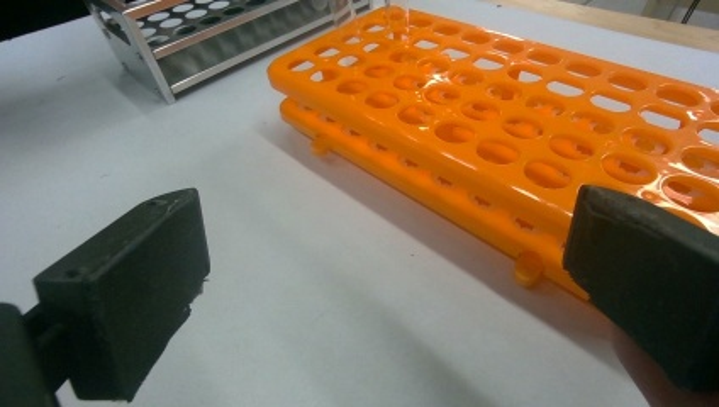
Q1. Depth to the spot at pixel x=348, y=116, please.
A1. The camera is 19.5 cm from the spot at pixel x=348, y=116.

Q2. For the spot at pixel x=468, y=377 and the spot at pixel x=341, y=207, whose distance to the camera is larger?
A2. The spot at pixel x=341, y=207 is the more distant one.

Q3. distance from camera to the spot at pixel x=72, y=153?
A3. The camera is 26.5 cm from the spot at pixel x=72, y=153.

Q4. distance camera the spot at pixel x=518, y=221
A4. Maybe 16.4 cm.

